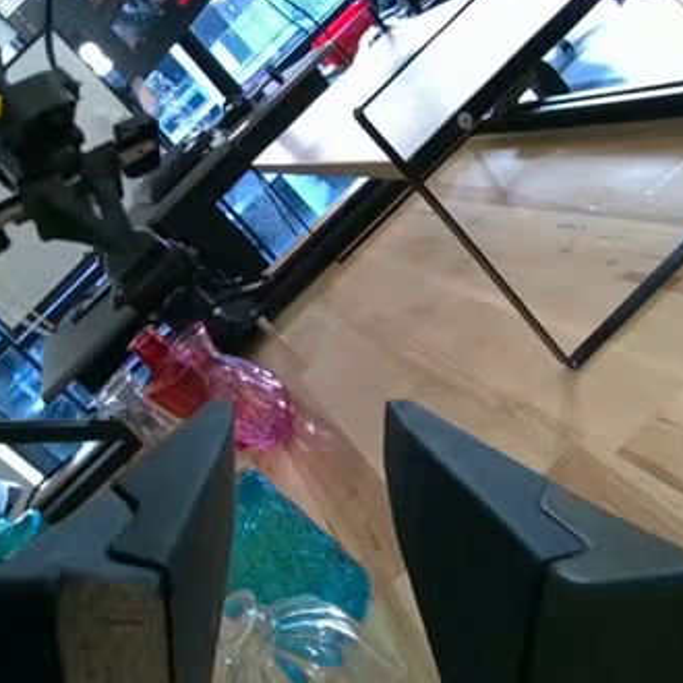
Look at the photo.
Euclidean distance, fingertips → the pink vase @ (x=245, y=383) in m?
Answer: 0.440 metres
